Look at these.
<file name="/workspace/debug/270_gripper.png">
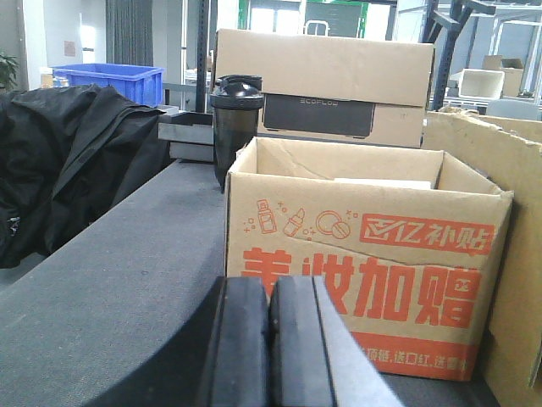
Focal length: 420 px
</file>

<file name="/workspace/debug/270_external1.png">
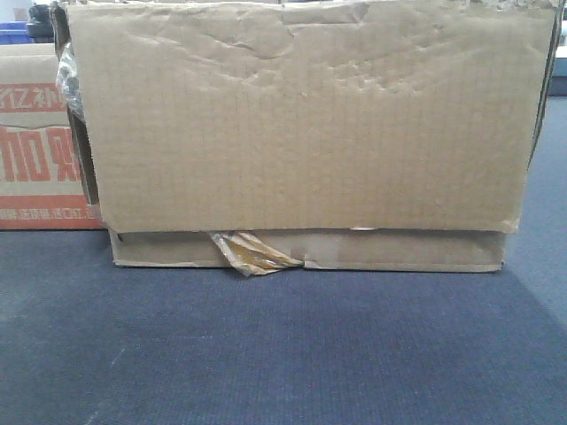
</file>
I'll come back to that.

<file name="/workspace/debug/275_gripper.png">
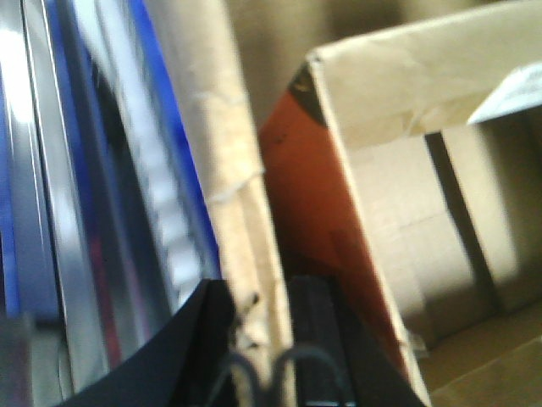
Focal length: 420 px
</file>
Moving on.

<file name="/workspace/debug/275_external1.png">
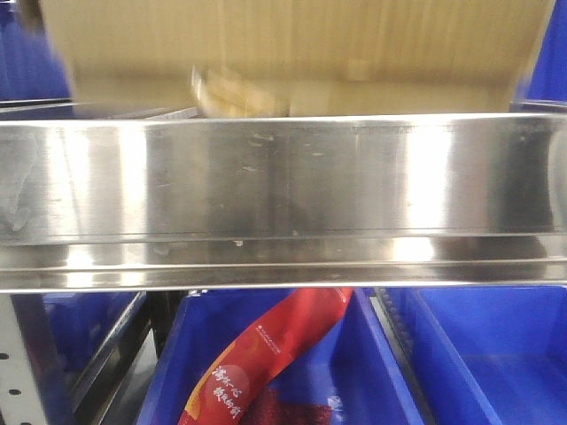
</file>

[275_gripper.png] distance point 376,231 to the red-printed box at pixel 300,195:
140 millimetres
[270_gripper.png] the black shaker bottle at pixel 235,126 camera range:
681 millimetres
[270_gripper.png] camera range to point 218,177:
744 millimetres
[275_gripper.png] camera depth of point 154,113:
388 millimetres
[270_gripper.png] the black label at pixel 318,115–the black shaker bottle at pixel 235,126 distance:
295 millimetres
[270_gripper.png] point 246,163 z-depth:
403 millimetres
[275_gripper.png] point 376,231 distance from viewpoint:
271 millimetres
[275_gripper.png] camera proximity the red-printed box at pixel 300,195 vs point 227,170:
point 227,170
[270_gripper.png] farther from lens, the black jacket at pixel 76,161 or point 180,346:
the black jacket at pixel 76,161
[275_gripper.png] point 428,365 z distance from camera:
250 millimetres
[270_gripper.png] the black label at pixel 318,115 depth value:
916 millimetres
